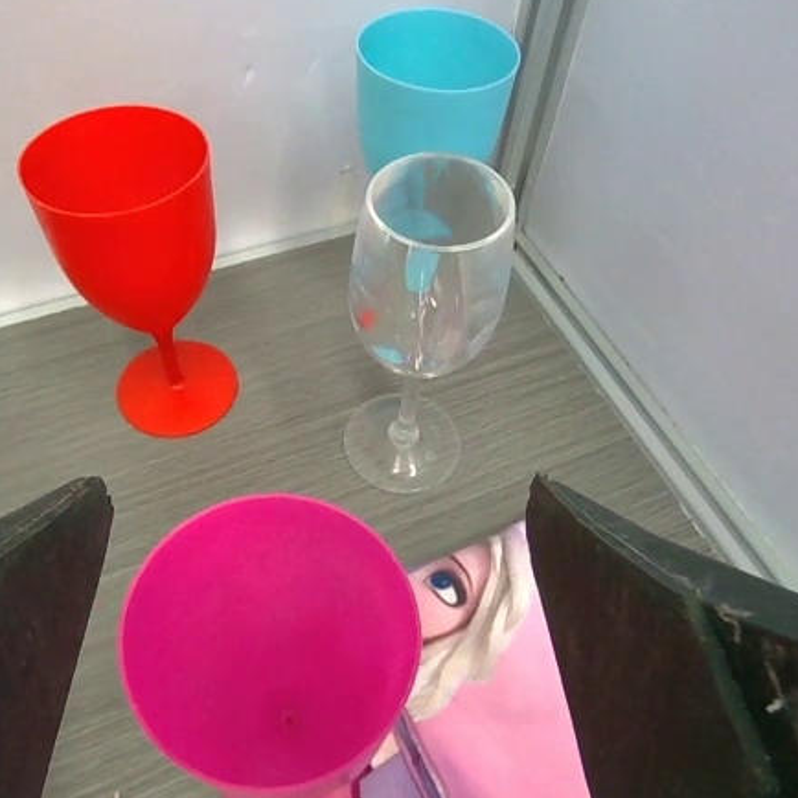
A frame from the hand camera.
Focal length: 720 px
[INFO] finger-to-stem located at (164, 341) gap: 27.7 cm
[INFO] finger-to-blue cup located at (438, 68) gap: 33.0 cm
